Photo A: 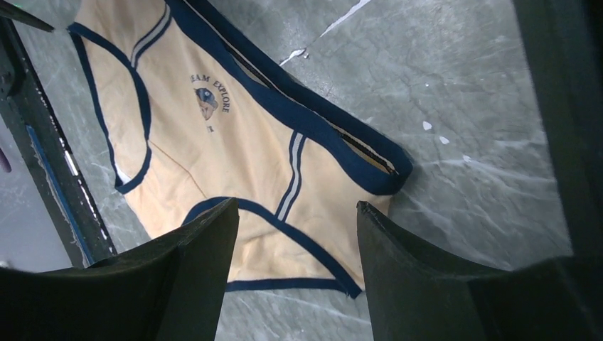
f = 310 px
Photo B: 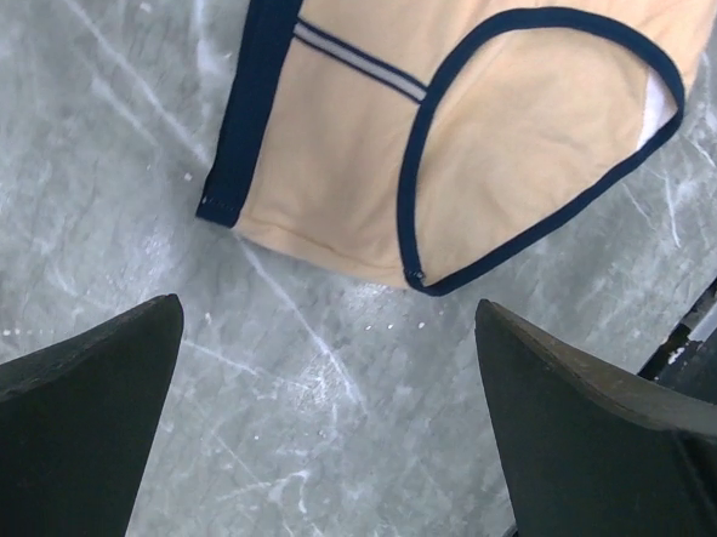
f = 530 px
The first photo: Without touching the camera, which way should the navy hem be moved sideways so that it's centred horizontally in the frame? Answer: Right.
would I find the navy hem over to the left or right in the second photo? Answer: Right.
